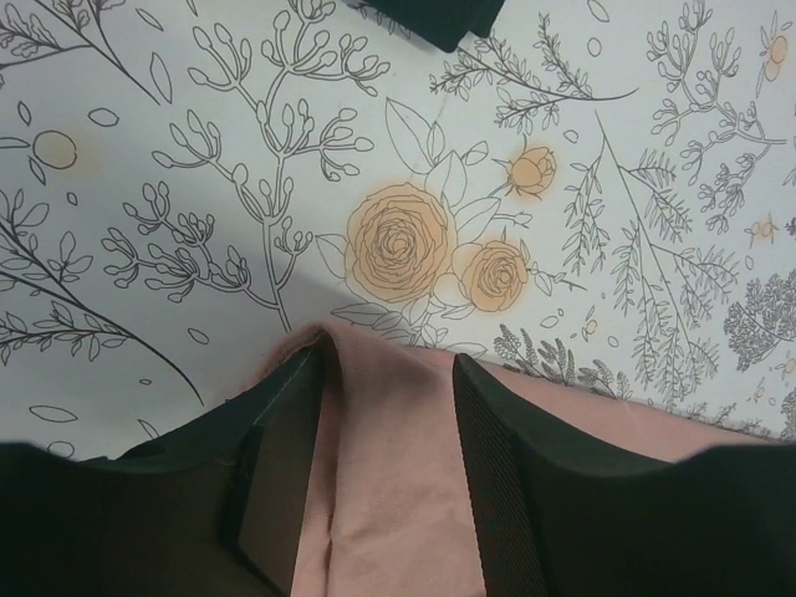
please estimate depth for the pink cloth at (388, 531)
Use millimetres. It's 174 mm away.
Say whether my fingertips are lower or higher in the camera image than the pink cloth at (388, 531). In the camera image, the fingertips appear higher than the pink cloth at (388, 531).
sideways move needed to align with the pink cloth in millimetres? 2 mm to the right, roughly.
